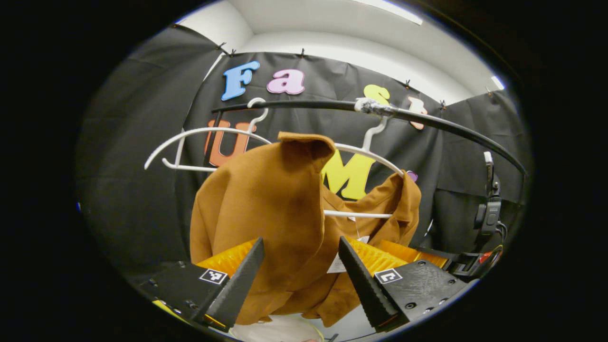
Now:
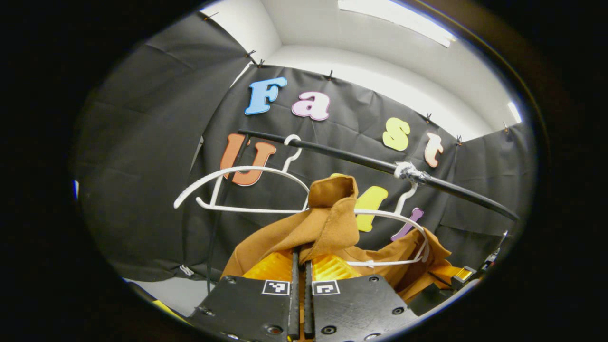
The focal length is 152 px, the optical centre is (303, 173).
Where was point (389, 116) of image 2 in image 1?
[366, 83]
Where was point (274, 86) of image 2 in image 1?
[248, 70]
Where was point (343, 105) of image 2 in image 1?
[318, 78]
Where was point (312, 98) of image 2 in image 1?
[286, 75]
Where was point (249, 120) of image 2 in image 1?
[227, 105]
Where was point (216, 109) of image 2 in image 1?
[194, 101]
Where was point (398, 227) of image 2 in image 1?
hidden
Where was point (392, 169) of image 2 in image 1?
[352, 105]
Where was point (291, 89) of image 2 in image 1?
[264, 70]
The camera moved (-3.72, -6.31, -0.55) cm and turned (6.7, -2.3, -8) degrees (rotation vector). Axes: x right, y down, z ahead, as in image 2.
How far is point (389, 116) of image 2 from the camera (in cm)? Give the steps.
Same point in image 1: (366, 83)
Lens distortion: too large to triangulate
Depth ≈ 70.7 cm
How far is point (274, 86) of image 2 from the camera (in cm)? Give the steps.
Same point in image 1: (248, 70)
Lens distortion: too large to triangulate
Depth ≈ 74.5 cm
